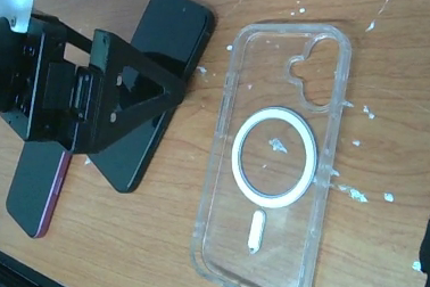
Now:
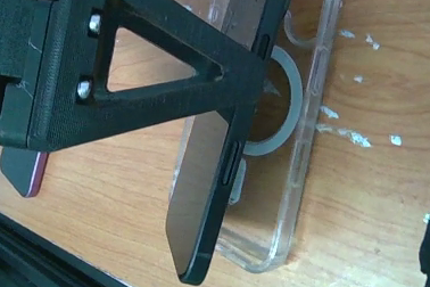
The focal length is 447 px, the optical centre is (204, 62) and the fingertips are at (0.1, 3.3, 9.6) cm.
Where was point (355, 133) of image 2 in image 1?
[354, 189]
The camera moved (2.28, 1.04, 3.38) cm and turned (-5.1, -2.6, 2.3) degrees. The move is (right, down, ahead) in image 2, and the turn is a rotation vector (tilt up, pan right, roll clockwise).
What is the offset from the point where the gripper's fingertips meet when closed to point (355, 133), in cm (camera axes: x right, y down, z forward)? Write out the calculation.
Same point in image 1: (354, 189)
Lens distortion: small
Corrected for the turn = (354, 189) rotated by (5.1, 2.6, -2.3) degrees = (378, 142)
Shift in x = 378 − 355 = 23 px
Pixels from centre = 378 − 204 = 174 px
Depth = (focal length × move right − pixels from centre × move ahead) / shift = (447 × 2.28 − 174 × 3.38) / 23 = (1019.16 − 588.12) / 23 = 431.04 / 23 = 18.7 cm
Right of the camera = (x − centre x) × depth / focal length = (355 − 204) × 18.7 / 447 = 6.3 cm
Down from the camera = (y − centre y) × depth / focal length = (133 − 62) × 18.7 / 447 = 3.0 cm
From the fingertips = (right, down, depth) − fingertips = (6.3, 3.0, 18.7) − (0.1, 3.3, 9.6) = (6.2, -0.3, 9.1) cm
Between the fingers? no
